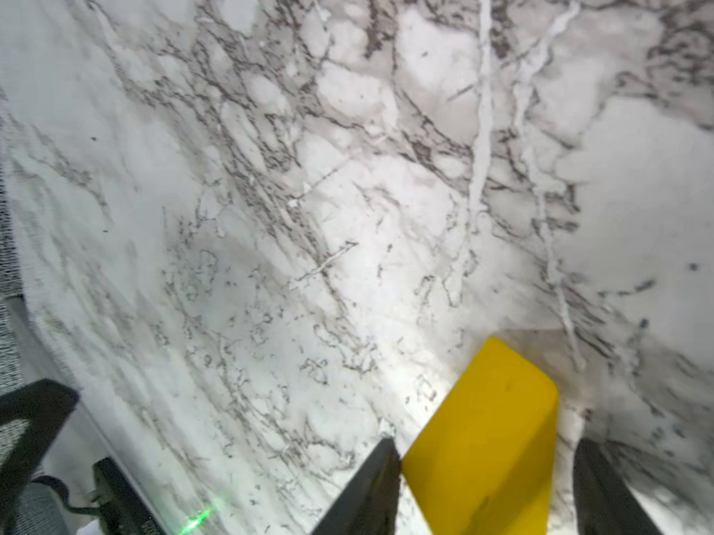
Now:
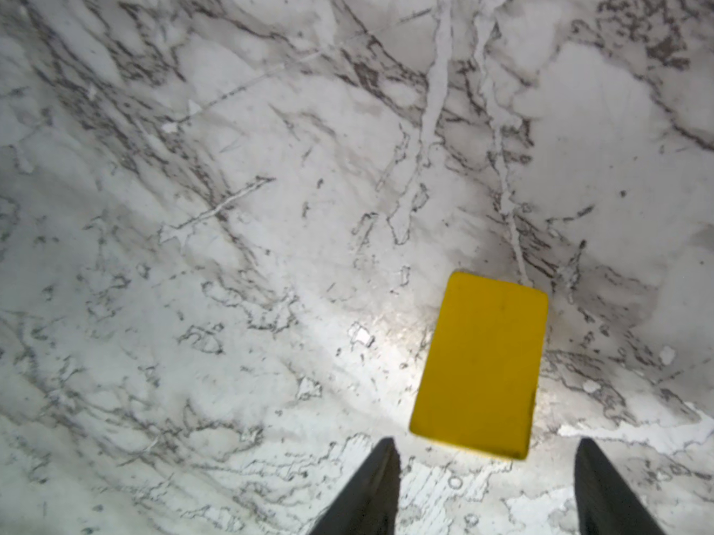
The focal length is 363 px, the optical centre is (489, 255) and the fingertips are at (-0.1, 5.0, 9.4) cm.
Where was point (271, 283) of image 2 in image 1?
[357, 331]
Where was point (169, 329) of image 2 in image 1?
[295, 359]
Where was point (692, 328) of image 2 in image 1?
out of view
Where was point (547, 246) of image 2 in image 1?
[600, 322]
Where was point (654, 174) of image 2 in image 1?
out of view
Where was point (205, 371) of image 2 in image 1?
[316, 396]
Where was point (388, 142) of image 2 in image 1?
[441, 211]
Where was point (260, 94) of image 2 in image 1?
[347, 174]
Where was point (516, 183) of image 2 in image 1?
[562, 252]
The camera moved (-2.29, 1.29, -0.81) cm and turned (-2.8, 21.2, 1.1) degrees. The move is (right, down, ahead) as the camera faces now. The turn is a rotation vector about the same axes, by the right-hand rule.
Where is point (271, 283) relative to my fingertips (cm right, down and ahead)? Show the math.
In image 1: (357, 331)
Lens distortion: small
Without the rotation = (357, 331) rotated by (2.8, -21.2, -1.1) degrees = (176, 333)
Shift in x = 176 - 271 = -95 px
Pixels from centre = 176 - 489 = -313 px
Depth = (focal length × move right - pixels from centre × move ahead) / shift = (363 × (-2.29) - (-313) × (-0.81)) / (-95) = (-831.27 - 253.53) / (-95) = -1084.8 / (-95) = 11.4 cm
Right of the camera = (x - centre x) × depth / focal length = (271 - 489) × 11.4 / 363 = -6.8 cm
Down from the camera = (y - centre y) × depth / focal length = (283 - 255) × 11.4 / 363 = 0.9 cm
Offset = (right, down, depth) - fingertips = (-6.8, 0.9, 11.4) - (-0.1, 5.0, 9.4) = (-6.7, -4.1, 2.0) cm
Would closing now pinch that exact spot? no
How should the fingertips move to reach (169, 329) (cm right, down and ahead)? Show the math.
In image 1: (295, 359)
Lens distortion: small
Without the rotation = (295, 359) rotated by (2.8, -21.2, -1.1) degrees = (76, 379)
Shift in x = 76 - 169 = -93 px
Pixels from centre = 76 - 489 = -413 px
Depth = (focal length × move right - pixels from centre × move ahead) / shift = (363 × (-2.29) - (-413) × (-0.81)) / (-93) = (-831.27 - 334.53) / (-93) = -1165.8 / (-93) = 12.5 cm
Right of the camera ≈ -11.0 cm
Down from the camera ≈ 2.4 cm
Offset = (right, down, depth) - fingertips = (-11.0, 2.4, 12.5) - (-0.1, 5.0, 9.4) = (-10.9, -2.6, 3.1) cm
Would closing now pinch that exact spot? no
